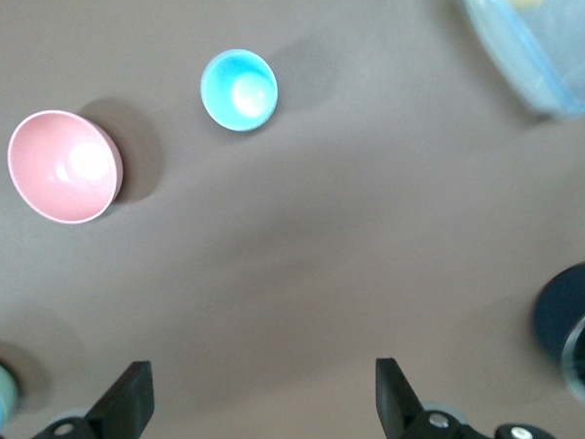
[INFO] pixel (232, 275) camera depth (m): 0.521
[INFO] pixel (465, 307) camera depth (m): 0.500
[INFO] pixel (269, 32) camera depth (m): 0.439
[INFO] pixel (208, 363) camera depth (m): 0.562
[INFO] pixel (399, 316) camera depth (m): 0.512
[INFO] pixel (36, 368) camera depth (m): 0.598
